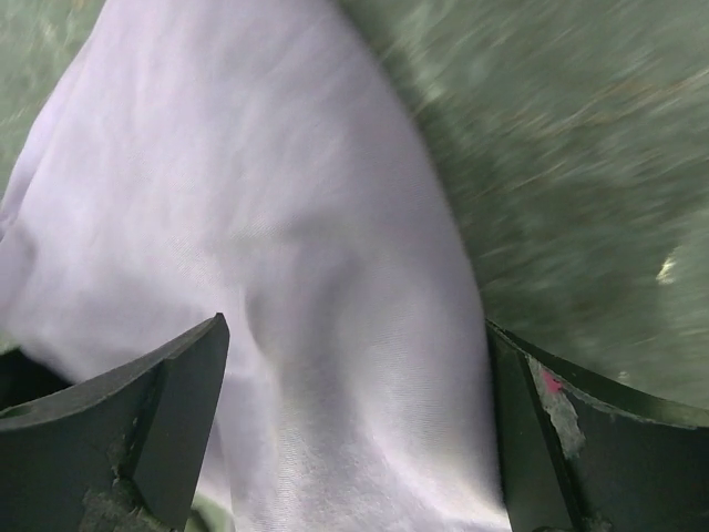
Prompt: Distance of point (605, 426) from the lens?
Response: 70 millimetres

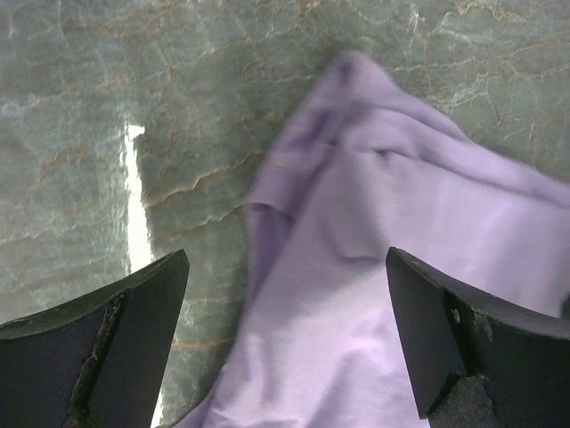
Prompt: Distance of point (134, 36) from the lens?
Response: 156 millimetres

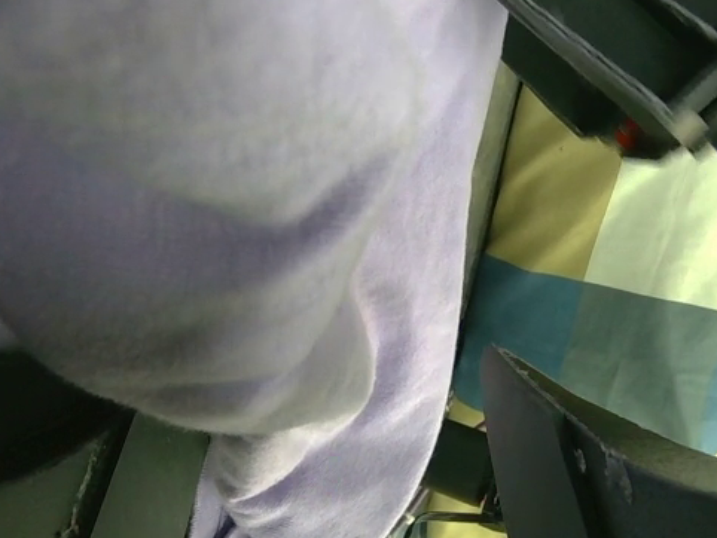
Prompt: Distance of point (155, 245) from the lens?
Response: 81 millimetres

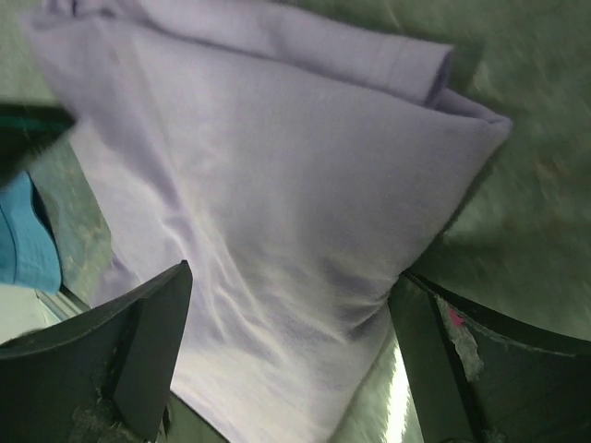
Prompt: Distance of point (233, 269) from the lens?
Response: 188 millimetres

